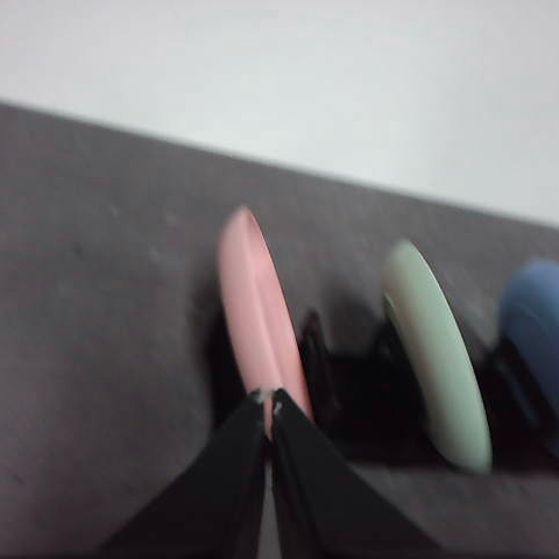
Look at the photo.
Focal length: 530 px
Measured left/right from the fingertips, the blue plate near (556, 323) sits 22.9 cm to the right.
The approach-axis offset between the TCP and the blue plate near (556, 323) is 28.1 cm.
